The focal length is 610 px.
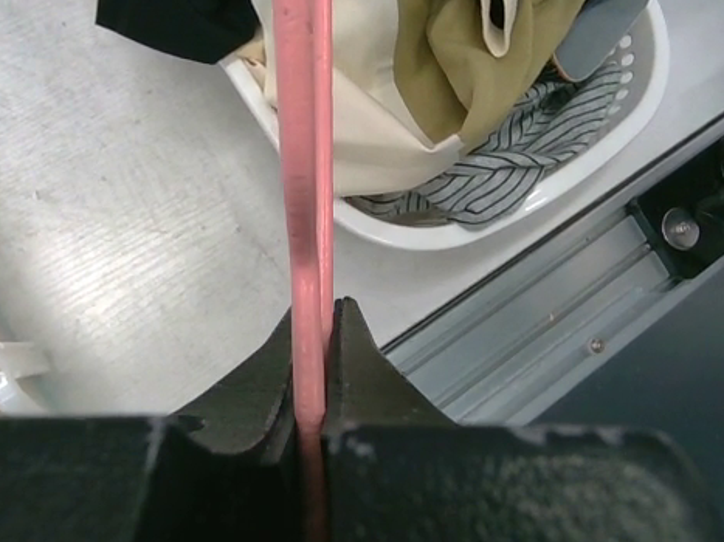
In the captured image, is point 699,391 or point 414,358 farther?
point 699,391

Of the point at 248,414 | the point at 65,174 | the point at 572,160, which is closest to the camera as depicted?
the point at 248,414

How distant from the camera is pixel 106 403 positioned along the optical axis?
34.0cm

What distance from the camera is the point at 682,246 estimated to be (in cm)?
42.1

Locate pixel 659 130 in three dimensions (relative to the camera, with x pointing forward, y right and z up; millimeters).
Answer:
(441, 218, 103)

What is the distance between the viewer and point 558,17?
0.286 m

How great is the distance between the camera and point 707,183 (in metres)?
0.431

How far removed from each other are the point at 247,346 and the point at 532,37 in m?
0.227

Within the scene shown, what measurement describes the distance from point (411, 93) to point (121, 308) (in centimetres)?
20.1

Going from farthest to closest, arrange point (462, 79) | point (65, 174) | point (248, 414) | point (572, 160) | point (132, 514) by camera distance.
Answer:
1. point (65, 174)
2. point (572, 160)
3. point (462, 79)
4. point (248, 414)
5. point (132, 514)

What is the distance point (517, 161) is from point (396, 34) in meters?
0.086

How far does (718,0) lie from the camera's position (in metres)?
0.469

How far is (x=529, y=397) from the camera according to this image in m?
0.396

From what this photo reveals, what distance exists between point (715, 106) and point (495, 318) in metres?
0.247

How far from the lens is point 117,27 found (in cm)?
27.5

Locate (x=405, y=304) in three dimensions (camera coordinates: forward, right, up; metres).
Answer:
(0.384, 0.027, -0.020)

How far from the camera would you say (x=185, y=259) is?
0.357 meters

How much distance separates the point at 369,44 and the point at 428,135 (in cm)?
5.0

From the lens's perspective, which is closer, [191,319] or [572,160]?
[572,160]

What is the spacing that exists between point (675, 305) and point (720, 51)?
8.11 inches

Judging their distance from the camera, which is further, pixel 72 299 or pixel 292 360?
pixel 72 299

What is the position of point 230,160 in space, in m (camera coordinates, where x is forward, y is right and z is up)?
(0.369, -0.080, 0.068)

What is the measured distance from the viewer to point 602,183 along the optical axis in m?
0.425
